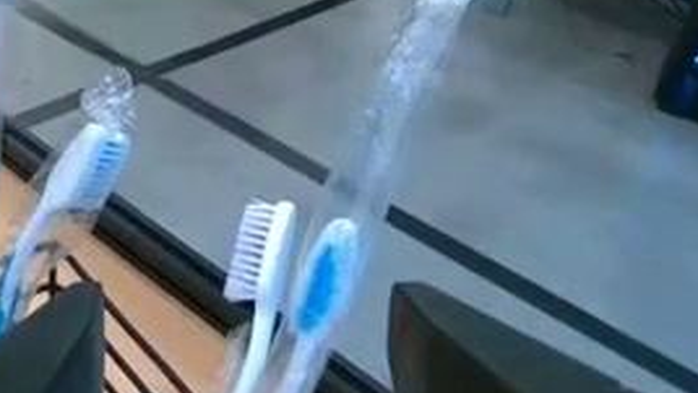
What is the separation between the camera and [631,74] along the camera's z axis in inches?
114.77

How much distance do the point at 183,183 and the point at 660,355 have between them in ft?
3.471

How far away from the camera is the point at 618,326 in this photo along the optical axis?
1.879 metres

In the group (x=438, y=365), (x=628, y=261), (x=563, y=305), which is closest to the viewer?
(x=438, y=365)

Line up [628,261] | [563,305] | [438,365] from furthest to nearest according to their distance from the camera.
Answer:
1. [628,261]
2. [563,305]
3. [438,365]

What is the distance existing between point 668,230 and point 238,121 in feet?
3.539

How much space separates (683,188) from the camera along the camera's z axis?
2.390 metres

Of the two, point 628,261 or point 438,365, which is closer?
point 438,365

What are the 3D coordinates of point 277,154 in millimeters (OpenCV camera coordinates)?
(-188, -106, 2142)

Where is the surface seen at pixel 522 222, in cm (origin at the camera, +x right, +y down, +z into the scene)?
(39.3, 5.9, 212.2)

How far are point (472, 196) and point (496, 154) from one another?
0.232 m

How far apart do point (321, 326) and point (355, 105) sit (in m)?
2.230

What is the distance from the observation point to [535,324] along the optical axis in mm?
1829

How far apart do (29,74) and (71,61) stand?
0.141 meters

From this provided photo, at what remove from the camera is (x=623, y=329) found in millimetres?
1874

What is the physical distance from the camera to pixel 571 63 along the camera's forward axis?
291.7cm

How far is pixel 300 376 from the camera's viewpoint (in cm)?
23.2

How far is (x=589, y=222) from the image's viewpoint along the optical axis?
2.179 m

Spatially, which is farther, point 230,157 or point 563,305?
point 230,157

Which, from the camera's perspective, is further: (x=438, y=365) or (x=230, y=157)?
(x=230, y=157)

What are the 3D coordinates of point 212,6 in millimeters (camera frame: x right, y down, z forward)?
(-462, -639, 2789)

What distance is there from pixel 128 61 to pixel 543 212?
119.5 cm

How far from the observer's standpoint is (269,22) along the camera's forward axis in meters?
2.778
